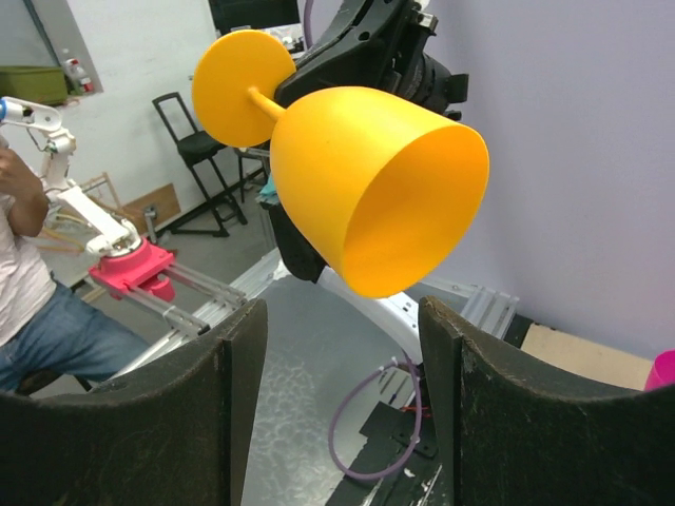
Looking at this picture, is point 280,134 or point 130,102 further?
point 130,102

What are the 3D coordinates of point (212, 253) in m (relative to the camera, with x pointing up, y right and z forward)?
(0.034, -0.883, 2.768)

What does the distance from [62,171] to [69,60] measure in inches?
73.45

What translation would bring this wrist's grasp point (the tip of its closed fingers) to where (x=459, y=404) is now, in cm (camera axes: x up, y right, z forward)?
(-1.8, 2.8, -5.3)

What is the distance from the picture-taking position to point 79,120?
2.419 meters

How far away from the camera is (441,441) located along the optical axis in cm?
11.5

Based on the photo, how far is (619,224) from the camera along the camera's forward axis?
0.643m

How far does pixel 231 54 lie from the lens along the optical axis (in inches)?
9.73

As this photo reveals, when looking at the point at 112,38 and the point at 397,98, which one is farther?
the point at 112,38

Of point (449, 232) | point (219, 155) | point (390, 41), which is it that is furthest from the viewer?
point (219, 155)

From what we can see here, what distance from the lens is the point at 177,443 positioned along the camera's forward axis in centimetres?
7.0

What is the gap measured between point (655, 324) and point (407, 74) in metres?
0.665

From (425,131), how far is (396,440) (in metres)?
0.576

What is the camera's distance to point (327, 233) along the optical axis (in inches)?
6.27

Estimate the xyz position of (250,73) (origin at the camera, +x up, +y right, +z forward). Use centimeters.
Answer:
(11.7, -5.9, 25.9)

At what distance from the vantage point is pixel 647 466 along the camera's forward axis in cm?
4.2

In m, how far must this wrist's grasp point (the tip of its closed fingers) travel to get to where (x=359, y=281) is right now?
0.037

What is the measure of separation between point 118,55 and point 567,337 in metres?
2.846

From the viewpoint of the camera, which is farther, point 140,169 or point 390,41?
point 140,169

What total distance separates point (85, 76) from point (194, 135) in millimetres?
673

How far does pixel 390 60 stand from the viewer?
1.021ft

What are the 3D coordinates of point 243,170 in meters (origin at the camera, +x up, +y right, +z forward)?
(0.714, -0.818, 3.339)

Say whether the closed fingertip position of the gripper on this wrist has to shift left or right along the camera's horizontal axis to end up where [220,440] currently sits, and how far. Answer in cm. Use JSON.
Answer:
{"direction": "left", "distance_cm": 2.7}

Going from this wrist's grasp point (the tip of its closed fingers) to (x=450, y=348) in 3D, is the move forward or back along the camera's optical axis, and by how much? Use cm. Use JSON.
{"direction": "back", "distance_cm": 4.7}

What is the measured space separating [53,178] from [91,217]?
0.418ft

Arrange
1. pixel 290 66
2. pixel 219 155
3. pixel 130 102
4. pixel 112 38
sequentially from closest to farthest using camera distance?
pixel 290 66 < pixel 112 38 < pixel 130 102 < pixel 219 155

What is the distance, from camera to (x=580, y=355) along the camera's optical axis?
719mm
